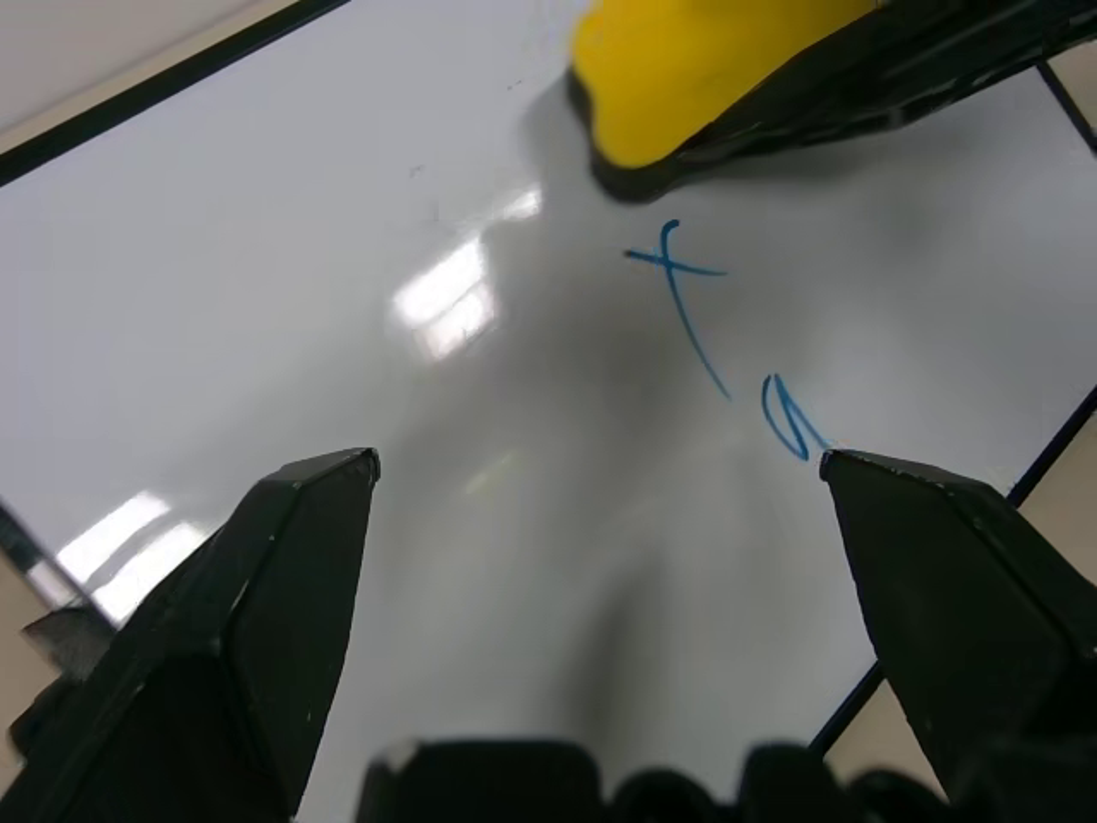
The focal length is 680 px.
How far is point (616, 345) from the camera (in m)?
0.162
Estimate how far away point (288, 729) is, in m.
0.068
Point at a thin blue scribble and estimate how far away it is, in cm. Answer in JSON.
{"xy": [794, 412], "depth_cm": 17.3}
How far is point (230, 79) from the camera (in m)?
0.148
